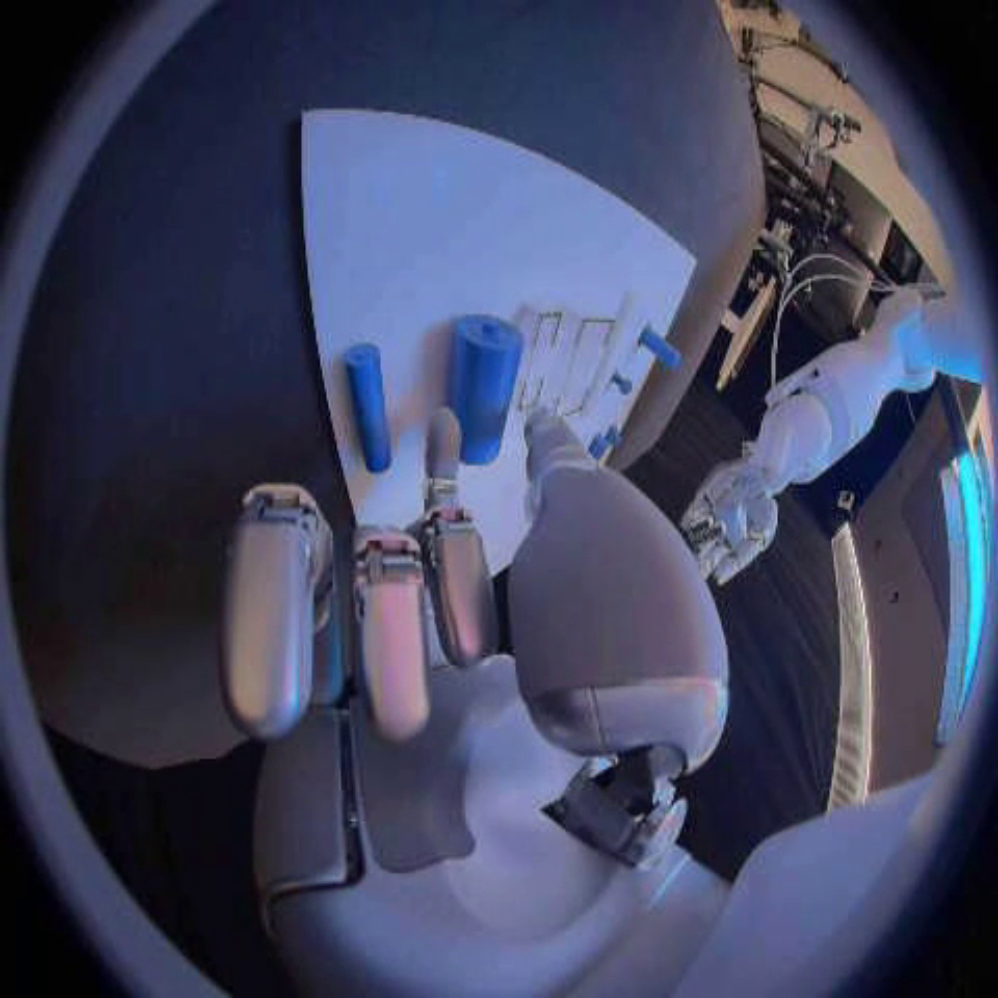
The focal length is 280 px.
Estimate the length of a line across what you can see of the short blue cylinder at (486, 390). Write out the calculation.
Real size ≈ 3.1 cm
Edges: (449, 387), (511, 393)
Size in pixels = √((511 − 449)² + (393 − 387)²) = 62 px
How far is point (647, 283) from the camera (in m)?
0.208
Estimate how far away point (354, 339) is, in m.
0.101
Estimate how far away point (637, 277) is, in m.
0.194
